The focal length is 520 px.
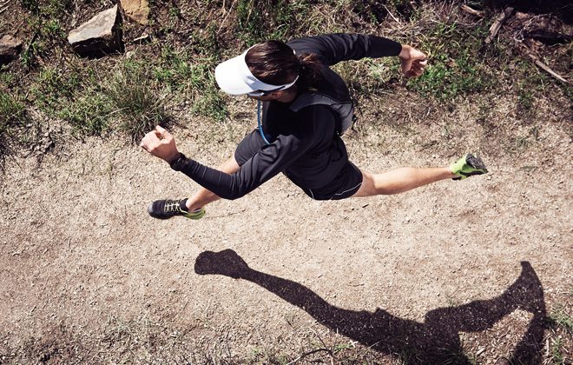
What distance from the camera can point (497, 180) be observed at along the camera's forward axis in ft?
14.0

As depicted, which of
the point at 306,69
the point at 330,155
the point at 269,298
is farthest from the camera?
the point at 269,298

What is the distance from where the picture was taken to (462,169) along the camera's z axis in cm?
374

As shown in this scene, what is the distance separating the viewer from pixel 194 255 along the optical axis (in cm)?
429

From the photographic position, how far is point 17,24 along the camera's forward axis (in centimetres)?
484

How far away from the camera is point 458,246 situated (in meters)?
4.17

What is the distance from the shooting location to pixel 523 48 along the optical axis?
4508mm

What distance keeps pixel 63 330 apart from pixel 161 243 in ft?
3.43

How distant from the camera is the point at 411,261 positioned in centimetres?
417

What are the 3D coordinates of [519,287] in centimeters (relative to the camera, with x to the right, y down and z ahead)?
(184, 82, 407)

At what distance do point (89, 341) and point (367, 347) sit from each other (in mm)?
2233

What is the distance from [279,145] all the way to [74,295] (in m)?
2.64

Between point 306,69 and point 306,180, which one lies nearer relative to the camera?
point 306,69

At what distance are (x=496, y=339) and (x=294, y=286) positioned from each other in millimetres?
1616

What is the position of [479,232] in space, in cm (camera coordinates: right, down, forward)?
(156, 40, 418)

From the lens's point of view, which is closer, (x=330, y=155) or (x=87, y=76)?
(x=330, y=155)

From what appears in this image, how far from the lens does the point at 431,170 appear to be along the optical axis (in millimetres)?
3732

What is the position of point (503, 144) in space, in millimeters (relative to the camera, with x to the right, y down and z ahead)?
(1830, -318, 4348)

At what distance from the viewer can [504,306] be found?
13.3 ft

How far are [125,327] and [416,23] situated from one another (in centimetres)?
359

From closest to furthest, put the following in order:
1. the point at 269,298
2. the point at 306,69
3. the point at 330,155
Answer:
1. the point at 306,69
2. the point at 330,155
3. the point at 269,298

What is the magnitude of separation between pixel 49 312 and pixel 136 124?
1.72 m
